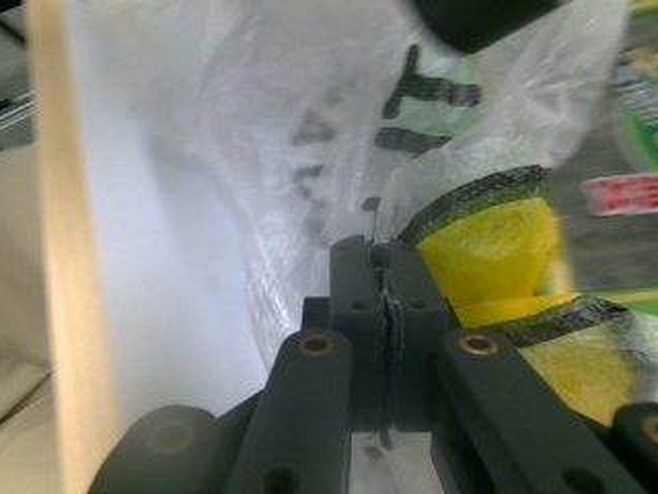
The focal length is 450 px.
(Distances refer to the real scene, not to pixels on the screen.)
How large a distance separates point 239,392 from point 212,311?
0.097 ft

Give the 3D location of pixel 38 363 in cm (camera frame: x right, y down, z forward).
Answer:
(-19.0, 7.6, 29.1)

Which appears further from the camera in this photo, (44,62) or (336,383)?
(44,62)

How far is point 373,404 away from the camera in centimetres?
7.8

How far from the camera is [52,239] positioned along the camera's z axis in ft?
0.603

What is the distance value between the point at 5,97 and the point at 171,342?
5.160 feet

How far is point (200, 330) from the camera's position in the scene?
13.7 cm

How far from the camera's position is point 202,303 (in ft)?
0.460

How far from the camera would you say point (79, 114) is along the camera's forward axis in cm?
18.9

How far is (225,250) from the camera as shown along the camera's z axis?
142mm

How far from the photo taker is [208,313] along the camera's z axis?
13.9 centimetres

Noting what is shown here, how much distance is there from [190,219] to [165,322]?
36 mm

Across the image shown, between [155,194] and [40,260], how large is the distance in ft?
0.617

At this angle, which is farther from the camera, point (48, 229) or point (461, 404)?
point (48, 229)

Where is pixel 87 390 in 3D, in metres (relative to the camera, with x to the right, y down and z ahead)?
(-0.082, 0.048, 0.151)

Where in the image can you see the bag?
(307, 132)

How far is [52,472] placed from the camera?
0.237 m

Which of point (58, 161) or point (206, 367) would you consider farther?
point (58, 161)
